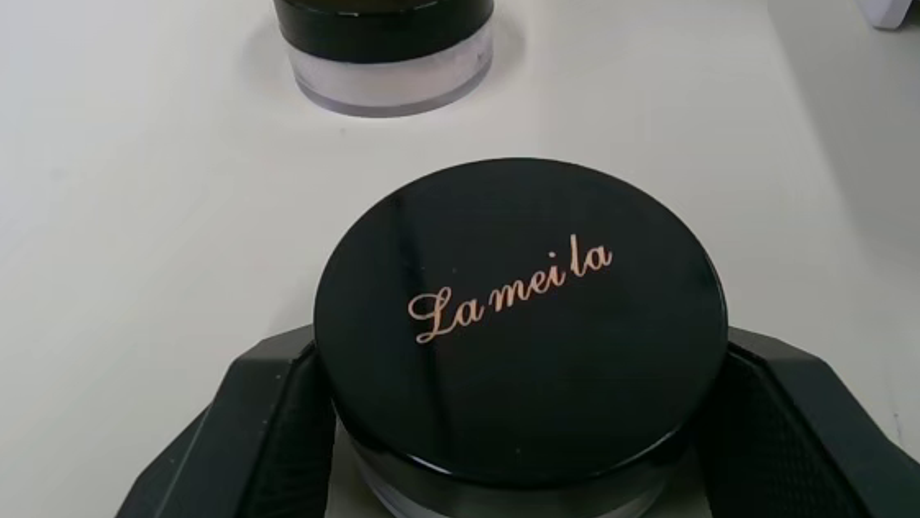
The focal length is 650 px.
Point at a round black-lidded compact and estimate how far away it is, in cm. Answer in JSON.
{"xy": [520, 315], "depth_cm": 8.1}
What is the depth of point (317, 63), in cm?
15.0
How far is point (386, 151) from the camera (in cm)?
14.8
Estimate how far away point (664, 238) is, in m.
0.087
